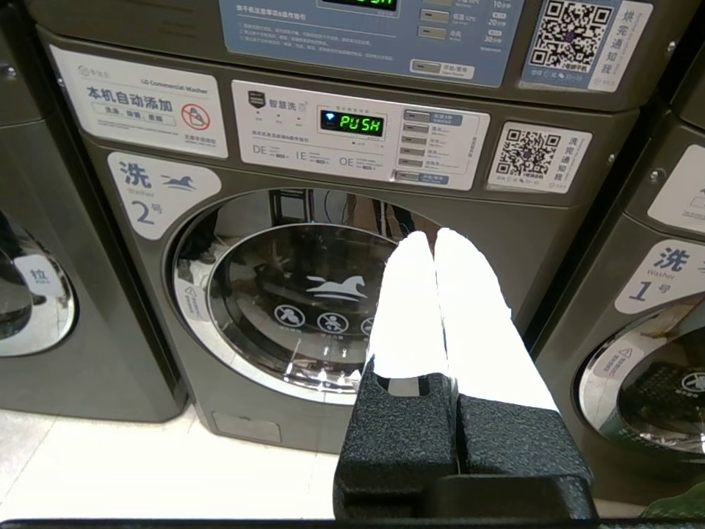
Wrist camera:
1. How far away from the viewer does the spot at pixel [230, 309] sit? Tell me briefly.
Roughly 83.5 centimetres from the viewpoint.
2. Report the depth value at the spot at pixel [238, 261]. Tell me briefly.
Estimated at 74.8 centimetres.
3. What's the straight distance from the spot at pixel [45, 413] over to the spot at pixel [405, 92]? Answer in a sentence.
It comes to 123.6 centimetres.
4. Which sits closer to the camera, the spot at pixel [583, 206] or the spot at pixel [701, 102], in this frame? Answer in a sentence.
The spot at pixel [701, 102] is closer to the camera.
